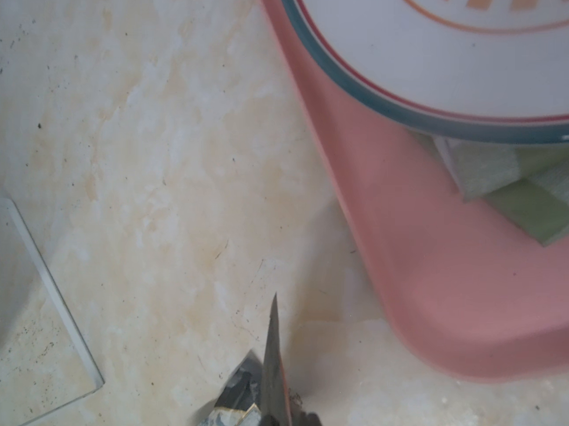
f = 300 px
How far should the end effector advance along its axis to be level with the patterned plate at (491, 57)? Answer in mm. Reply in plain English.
48 mm.
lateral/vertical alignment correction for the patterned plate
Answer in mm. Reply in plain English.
Move 63 mm to the right and 98 mm up to align with the patterned plate.
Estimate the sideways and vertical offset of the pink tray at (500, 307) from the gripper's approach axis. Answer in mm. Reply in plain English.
The alignment correction needed for the pink tray at (500, 307) in the gripper's own frame is 77 mm to the right and 22 mm up.
